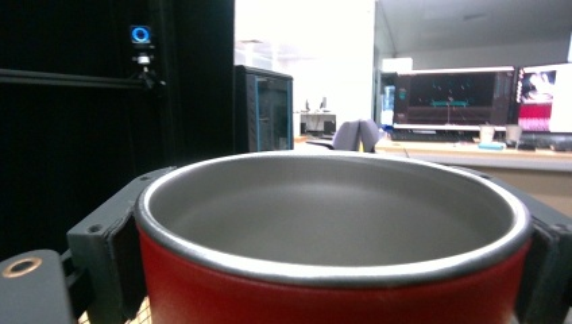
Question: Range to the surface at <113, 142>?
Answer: 4.2 feet

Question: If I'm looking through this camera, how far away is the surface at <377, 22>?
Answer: 14.2 feet

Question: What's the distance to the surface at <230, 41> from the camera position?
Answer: 4.3 feet

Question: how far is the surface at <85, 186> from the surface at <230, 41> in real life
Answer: 2.8 feet

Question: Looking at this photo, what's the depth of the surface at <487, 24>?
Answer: 12.5 feet

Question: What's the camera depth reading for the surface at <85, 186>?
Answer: 3.8 feet

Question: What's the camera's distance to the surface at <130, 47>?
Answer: 4.2 feet

